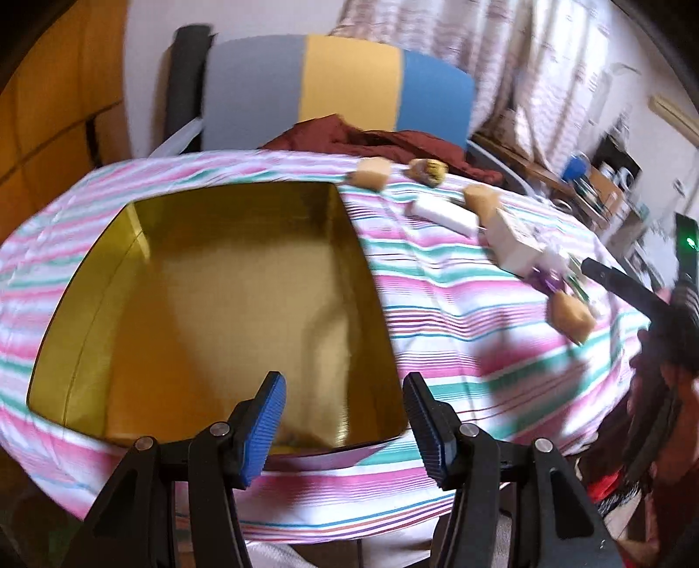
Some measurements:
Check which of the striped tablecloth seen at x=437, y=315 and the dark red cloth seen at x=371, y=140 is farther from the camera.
The dark red cloth.
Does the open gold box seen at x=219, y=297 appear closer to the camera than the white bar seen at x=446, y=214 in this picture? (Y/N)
Y.
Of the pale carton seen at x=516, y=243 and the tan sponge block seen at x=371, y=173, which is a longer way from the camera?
The tan sponge block.
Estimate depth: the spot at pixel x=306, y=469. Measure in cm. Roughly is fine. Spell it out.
Fourteen centimetres.
